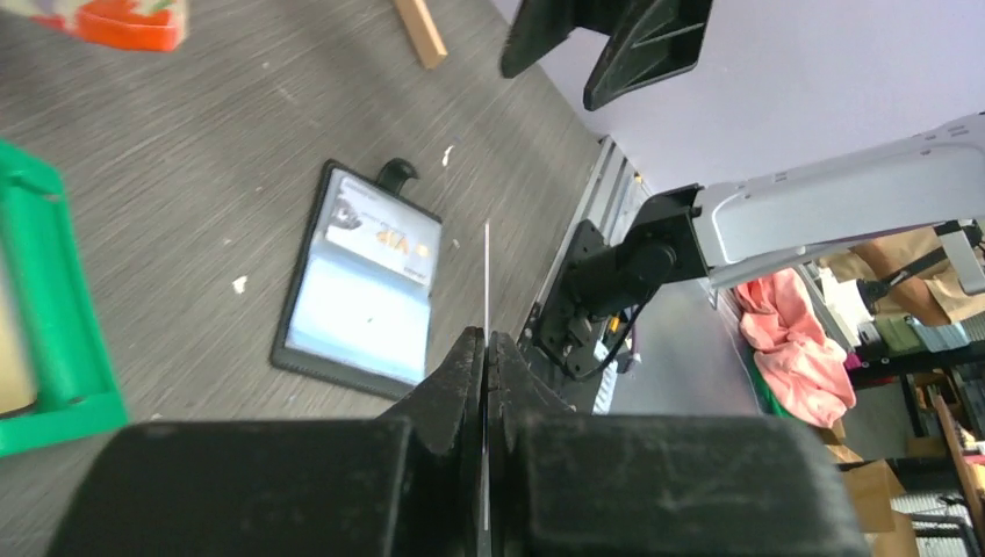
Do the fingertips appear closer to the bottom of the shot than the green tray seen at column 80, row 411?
No.
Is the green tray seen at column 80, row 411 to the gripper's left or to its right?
The answer is left.
